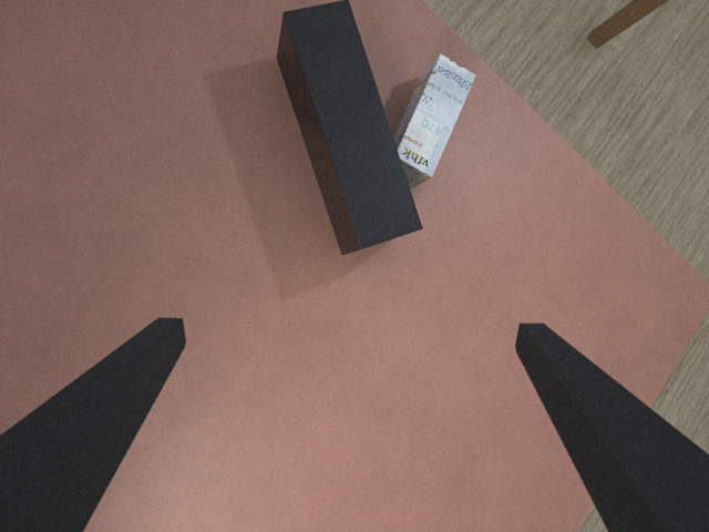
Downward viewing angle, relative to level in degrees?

76°.

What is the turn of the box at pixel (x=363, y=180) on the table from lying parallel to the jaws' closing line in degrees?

70°.

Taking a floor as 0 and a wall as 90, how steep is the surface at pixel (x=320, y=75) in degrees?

0°.

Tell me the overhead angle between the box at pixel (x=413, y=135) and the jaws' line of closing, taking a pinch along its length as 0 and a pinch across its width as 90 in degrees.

66°.

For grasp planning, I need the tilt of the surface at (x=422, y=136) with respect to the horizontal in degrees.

0°.

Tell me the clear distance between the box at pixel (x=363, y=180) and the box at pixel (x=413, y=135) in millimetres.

8 millimeters.

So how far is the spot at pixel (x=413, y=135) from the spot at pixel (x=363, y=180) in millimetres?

83 millimeters.

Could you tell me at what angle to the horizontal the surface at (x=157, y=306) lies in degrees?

0°.

